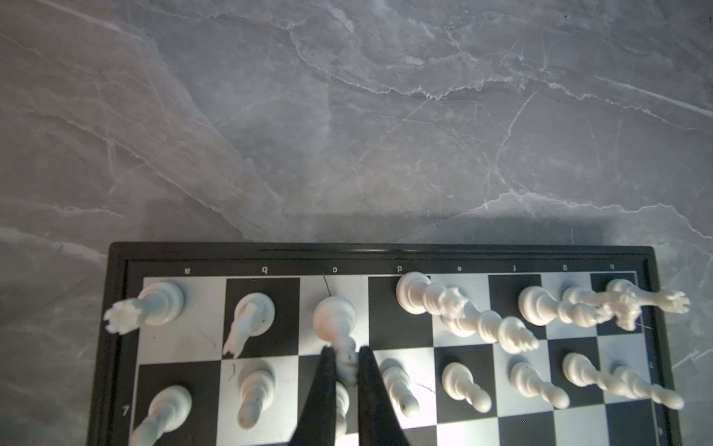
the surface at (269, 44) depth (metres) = 0.163
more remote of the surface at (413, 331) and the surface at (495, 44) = surface at (495, 44)
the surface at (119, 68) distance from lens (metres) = 0.146
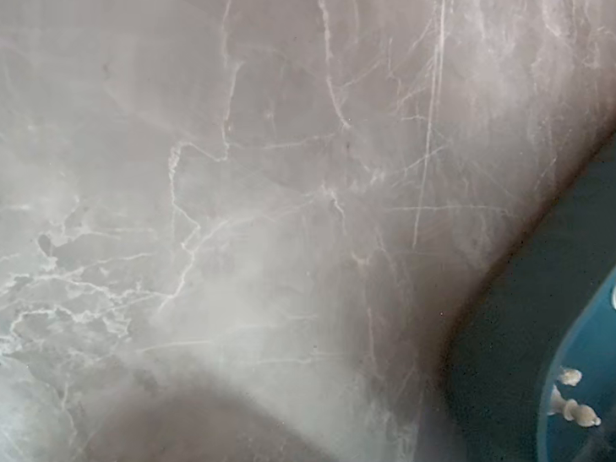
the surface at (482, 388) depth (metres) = 0.269
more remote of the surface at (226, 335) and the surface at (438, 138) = surface at (438, 138)
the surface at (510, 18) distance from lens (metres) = 0.303
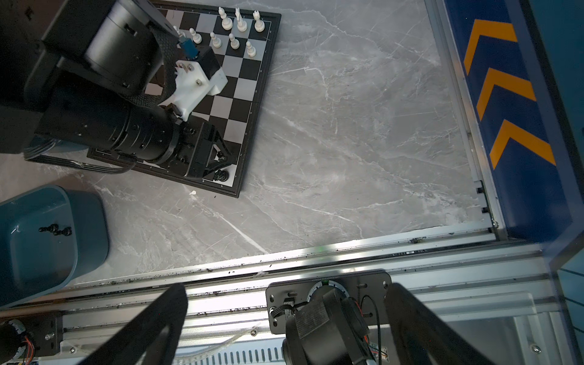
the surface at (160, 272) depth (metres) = 0.376
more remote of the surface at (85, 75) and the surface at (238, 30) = surface at (238, 30)
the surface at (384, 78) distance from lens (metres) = 0.352
